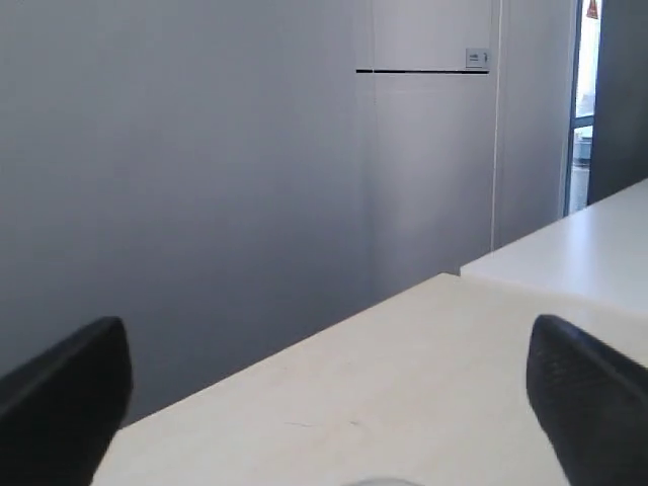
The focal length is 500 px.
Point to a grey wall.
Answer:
(204, 152)

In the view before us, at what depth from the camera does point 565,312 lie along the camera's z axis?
0.77 m

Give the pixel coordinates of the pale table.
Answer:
(405, 385)
